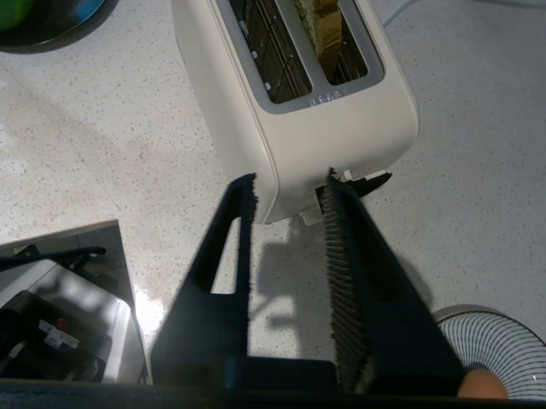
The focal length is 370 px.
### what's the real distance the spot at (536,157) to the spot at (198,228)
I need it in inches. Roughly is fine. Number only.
16

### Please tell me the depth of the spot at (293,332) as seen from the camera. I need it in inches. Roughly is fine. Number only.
15

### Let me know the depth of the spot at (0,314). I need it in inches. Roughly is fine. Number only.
34

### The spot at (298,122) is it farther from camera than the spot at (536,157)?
Nope

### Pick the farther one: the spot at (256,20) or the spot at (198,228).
spot at (198,228)

